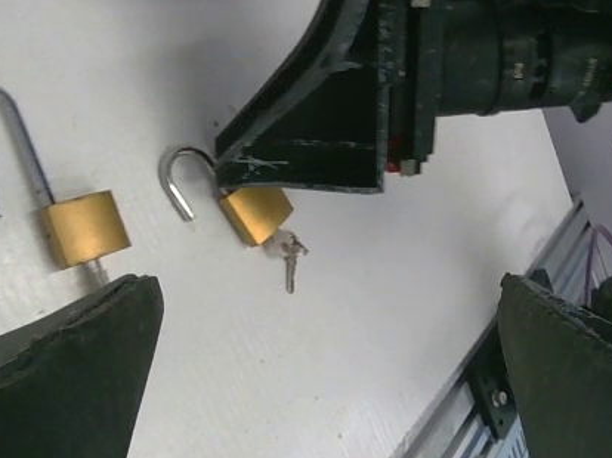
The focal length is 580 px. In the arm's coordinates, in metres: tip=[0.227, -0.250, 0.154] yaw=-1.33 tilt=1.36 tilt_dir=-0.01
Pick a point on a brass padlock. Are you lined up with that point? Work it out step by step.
Brass padlock: pixel (255, 210)
Where the gripper would land if it went straight down: (78, 339)
Offset right in the image: about 0.076 m
Offset up in the image: about 0.075 m
Image right, in the arm's axes = (cos(yaw), sin(yaw)) = (cos(-1.33), sin(-1.33)) = (0.238, -0.971)
Image up, in the arm's axes = (-sin(yaw), cos(yaw)) = (0.971, 0.238)
Move = offset right * image right + offset up * image up = 0.076 * (0.238, -0.971) + 0.075 * (0.971, 0.238) = (0.091, -0.056) m
Target = tip + move = (0.227, -0.250) + (0.091, -0.056) = (0.318, -0.306) m
Distance to move = sqrt(0.091^2 + (-0.056)^2) = 0.107 m
Lined up (within 0.02 m)? 0.107 >= 0.02, so no
